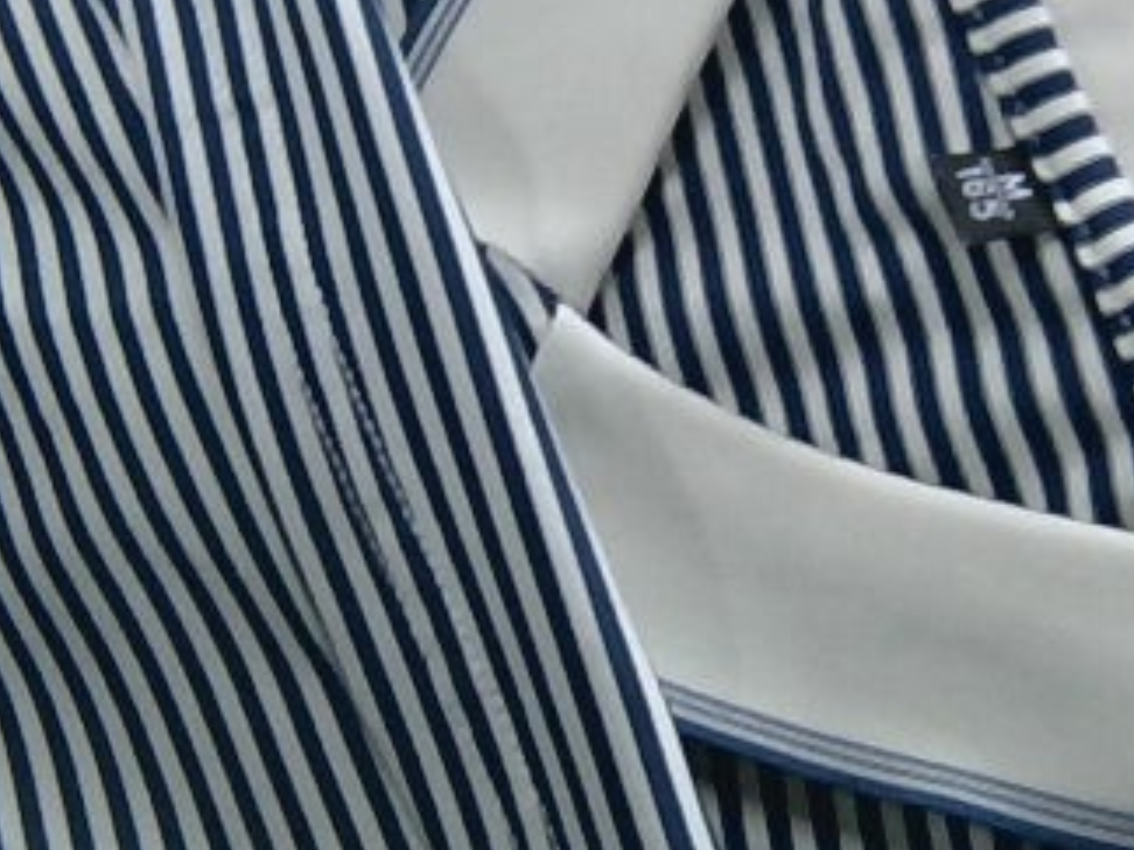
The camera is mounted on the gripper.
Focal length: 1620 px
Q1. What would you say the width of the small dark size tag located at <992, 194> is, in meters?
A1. I'd put it at 0.013 m.

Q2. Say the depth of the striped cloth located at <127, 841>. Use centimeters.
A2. Looks like 23.6 cm.

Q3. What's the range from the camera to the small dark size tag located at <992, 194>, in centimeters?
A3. That's 21.9 cm.

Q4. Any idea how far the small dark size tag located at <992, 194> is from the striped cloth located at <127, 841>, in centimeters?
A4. Close to 15.4 cm.

